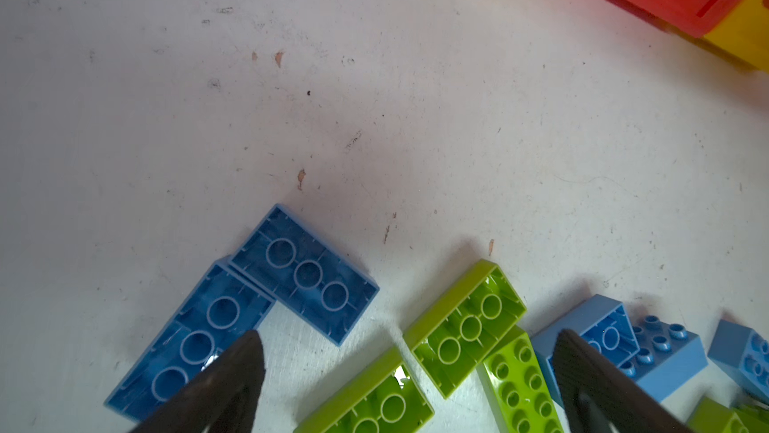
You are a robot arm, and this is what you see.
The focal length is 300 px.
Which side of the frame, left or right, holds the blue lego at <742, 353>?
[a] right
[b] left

a

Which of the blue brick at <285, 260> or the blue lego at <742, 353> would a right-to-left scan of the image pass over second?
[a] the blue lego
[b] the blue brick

b

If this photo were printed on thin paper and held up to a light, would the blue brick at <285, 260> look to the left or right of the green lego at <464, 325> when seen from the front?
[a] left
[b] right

a

